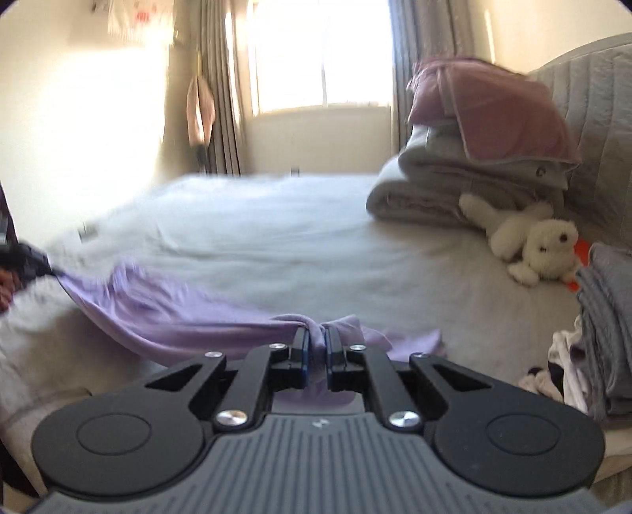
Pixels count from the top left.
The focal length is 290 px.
What's the as-the-crow-flies distance from the surface at (409, 182) to the surface at (252, 266)? Reply in plain English.
The segment joining the surface at (409, 182) and the surface at (252, 266) has a length of 1.6 ft.
Camera distance of the surface at (200, 154)? Reply in plain English.
The camera sees the surface at (200, 154) at a depth of 8.5 ft.
distance camera the surface at (85, 218)
Reply in plain English.
The depth of the surface at (85, 218) is 5.4 ft.
How far does the surface at (114, 101) lie from the point of view of this shot? Reply in plain English.
From the lens, the surface at (114, 101) is about 5.4 ft away.
How far does the camera sit from the surface at (346, 371)? Reply in plain English.
The surface at (346, 371) is at a depth of 0.3 ft.
